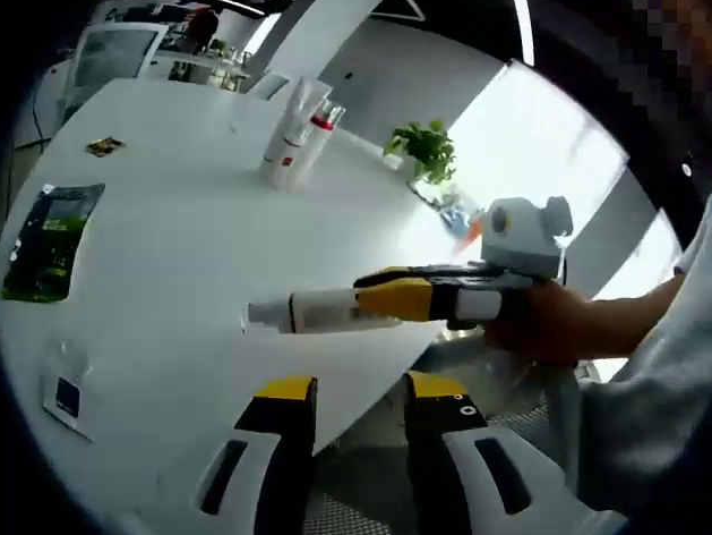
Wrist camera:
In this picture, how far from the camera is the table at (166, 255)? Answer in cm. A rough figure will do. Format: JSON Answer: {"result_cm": 17}
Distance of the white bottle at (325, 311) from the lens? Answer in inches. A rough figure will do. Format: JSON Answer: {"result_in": 6}
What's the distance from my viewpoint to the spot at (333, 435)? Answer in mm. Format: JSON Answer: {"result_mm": 154}
